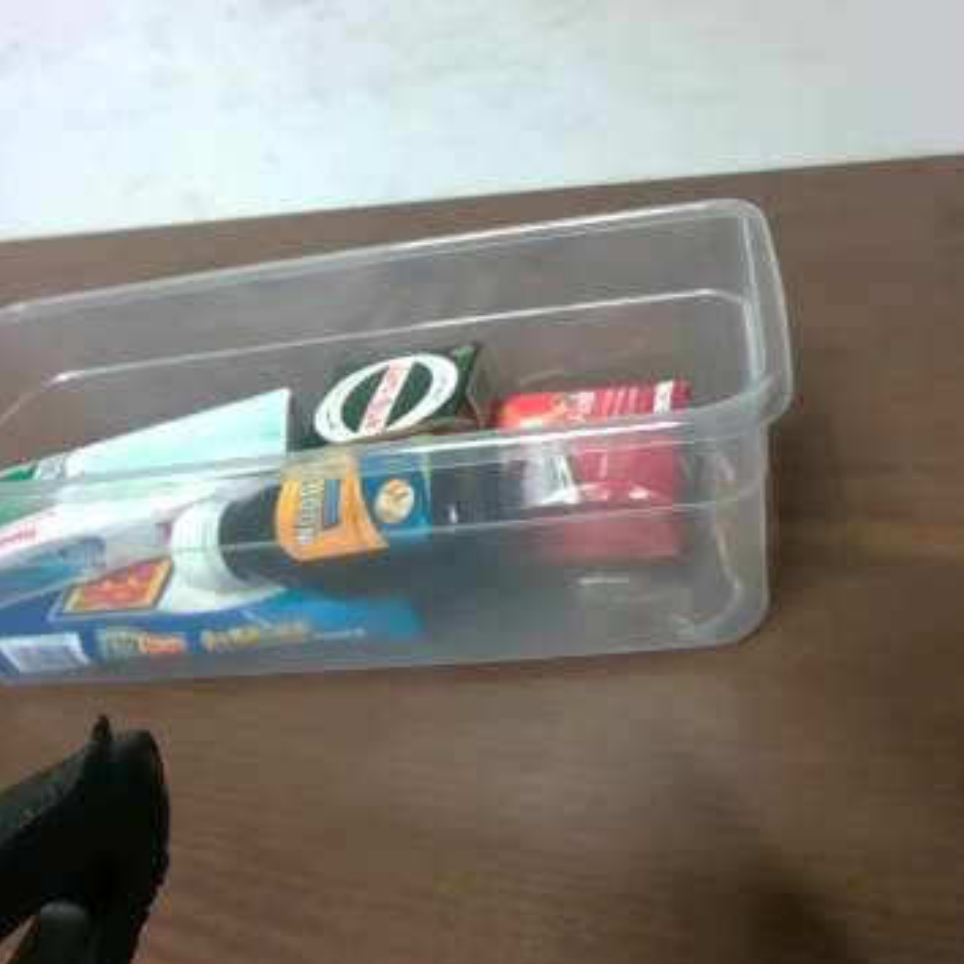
- the yellow label depth (from camera): 250 mm
- jaw tip to the container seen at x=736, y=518 distance: 150 mm
- the blue box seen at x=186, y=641 offset from gripper (L/R): left 141 mm
- the blue box z distance from camera: 297 mm
